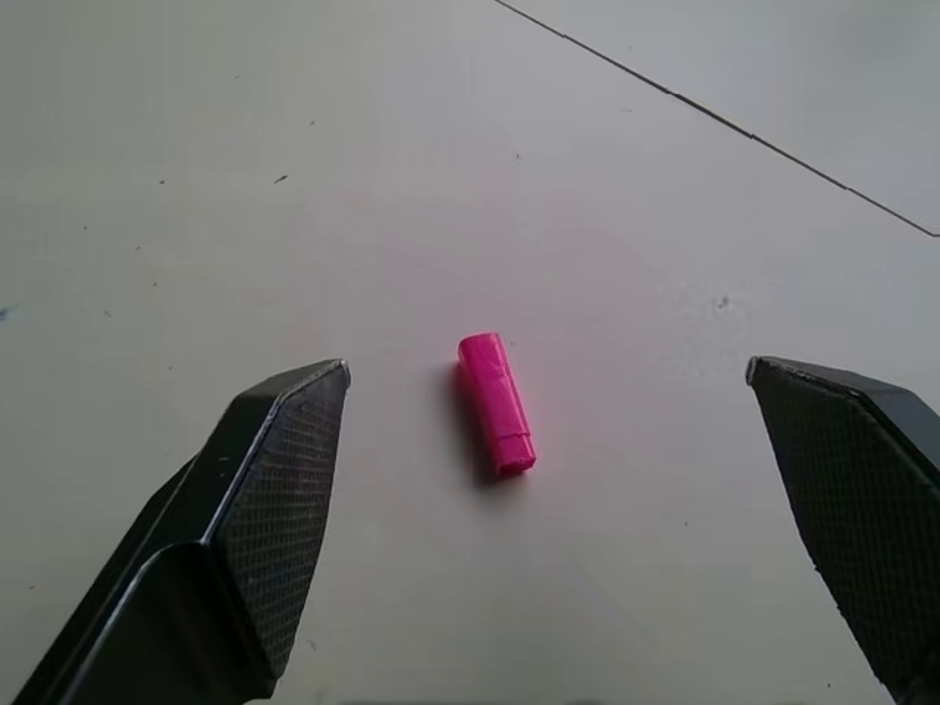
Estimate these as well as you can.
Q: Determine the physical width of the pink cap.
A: 0.4in
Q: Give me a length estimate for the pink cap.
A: 1.4in
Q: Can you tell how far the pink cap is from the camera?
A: 5.5in
